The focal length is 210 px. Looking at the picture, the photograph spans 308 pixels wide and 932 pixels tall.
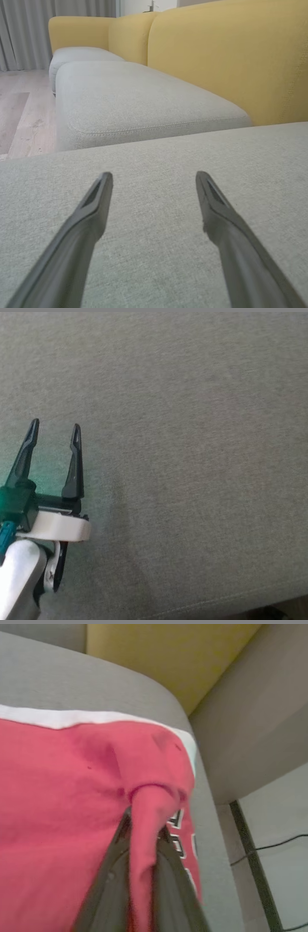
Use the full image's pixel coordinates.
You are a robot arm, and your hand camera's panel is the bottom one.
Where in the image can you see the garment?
(15, 795)

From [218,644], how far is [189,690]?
0.347 ft

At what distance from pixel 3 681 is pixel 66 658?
120 millimetres

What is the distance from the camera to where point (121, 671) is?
0.398m

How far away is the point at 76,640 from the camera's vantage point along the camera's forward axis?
0.464 metres

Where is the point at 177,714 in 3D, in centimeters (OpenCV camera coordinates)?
(4.3, -11.9, 41.6)

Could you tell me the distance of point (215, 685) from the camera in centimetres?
55.9

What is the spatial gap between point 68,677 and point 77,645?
0.213m

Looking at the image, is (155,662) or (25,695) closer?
(25,695)

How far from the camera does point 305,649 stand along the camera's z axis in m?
0.391

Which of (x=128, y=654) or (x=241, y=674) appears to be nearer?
(x=128, y=654)

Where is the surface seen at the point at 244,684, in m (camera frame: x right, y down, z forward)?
(0.199, -0.207, 0.496)

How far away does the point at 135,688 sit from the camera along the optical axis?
1.269 feet

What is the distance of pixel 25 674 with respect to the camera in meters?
0.272

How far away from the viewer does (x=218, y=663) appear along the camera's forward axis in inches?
18.21

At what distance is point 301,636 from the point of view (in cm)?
39.8

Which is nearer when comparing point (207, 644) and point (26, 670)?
point (26, 670)

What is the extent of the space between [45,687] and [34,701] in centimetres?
3.3
